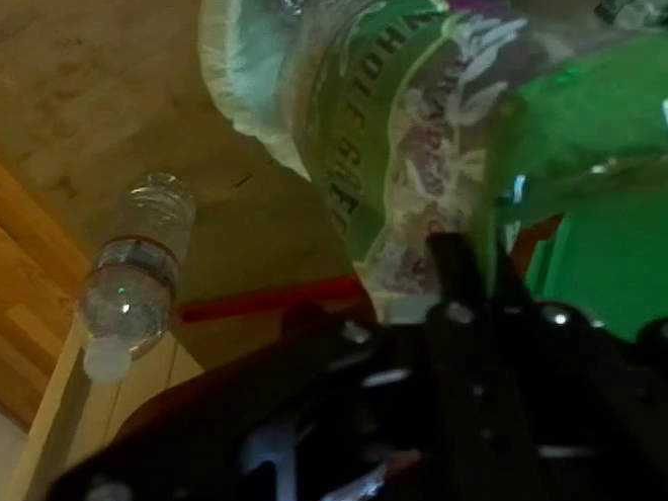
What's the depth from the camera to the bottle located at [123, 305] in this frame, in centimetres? 48.4 cm
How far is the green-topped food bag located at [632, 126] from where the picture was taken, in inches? 5.7 in
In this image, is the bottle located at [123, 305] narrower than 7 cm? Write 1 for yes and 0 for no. 1
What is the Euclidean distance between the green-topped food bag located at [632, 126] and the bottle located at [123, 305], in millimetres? 398 mm
